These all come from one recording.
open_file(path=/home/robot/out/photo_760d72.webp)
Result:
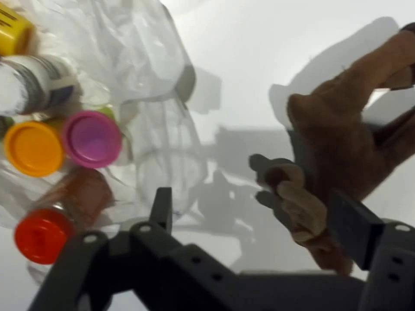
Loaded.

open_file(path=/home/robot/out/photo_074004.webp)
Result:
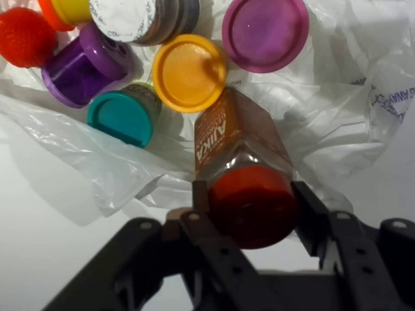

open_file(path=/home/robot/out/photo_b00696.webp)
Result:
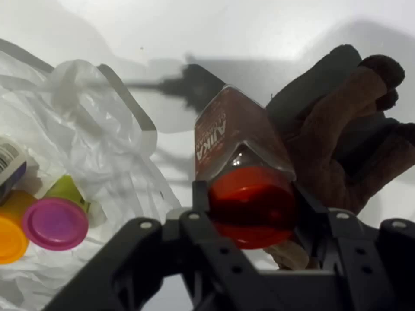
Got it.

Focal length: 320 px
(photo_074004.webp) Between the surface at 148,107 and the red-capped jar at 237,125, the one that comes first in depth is the red-capped jar at 237,125.
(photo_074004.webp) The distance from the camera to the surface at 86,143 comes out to 23.8 cm.
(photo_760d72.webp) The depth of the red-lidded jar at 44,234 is 24.3 cm.
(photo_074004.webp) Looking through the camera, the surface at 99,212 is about 36.1 cm away.
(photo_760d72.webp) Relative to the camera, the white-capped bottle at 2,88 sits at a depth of 22.5 cm.
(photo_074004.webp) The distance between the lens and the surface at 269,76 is 25.2 cm.
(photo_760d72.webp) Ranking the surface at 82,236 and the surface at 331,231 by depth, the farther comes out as the surface at 331,231.
